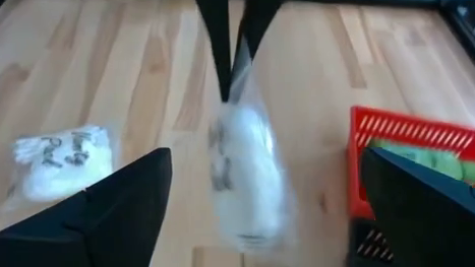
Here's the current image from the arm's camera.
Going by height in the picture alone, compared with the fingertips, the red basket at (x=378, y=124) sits higher.
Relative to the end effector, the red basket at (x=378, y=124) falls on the right.
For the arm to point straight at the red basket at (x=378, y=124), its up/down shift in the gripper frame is 8.5 cm down.
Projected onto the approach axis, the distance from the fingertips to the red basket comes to 23.1 cm.
